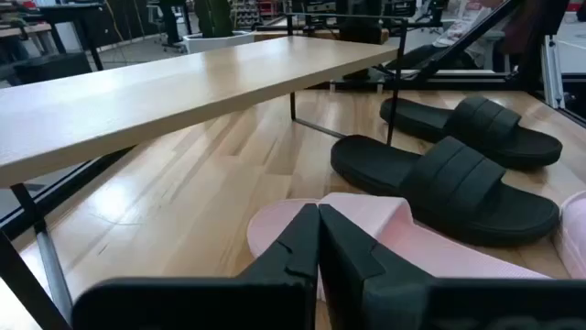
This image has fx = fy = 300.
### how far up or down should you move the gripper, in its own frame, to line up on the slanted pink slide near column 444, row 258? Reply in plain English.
In the wrist camera image, the vertical offset of the slanted pink slide near column 444, row 258 from the gripper's pointing line is 9.0 cm down.

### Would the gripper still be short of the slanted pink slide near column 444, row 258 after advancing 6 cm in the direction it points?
yes

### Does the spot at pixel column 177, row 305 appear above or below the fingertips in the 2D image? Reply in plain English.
In the 2D image, the spot at pixel column 177, row 305 is below the fingertips.

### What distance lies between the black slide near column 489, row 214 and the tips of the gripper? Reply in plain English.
The Euclidean distance from the gripper fingertips to the black slide near column 489, row 214 is 24.4 cm.

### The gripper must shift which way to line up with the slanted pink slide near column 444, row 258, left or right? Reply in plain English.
To center on the slanted pink slide near column 444, row 258, the arm must translate right.

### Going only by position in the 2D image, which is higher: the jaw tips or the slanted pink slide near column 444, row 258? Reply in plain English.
The jaw tips are higher in the 2D image.

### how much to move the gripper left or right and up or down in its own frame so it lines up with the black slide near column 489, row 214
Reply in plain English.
To line the gripper up with the black slide near column 489, row 214 in its own frame, it should move 17.4 cm right and 8.2 cm down.

